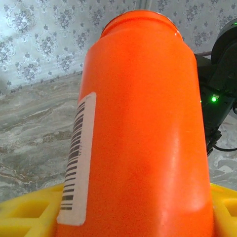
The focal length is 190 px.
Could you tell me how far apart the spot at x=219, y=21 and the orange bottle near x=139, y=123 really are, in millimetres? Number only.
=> 661
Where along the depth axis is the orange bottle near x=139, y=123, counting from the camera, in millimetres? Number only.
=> 57
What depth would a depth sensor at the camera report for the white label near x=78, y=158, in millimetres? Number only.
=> 61
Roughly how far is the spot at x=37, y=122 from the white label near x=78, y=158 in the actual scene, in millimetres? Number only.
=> 420
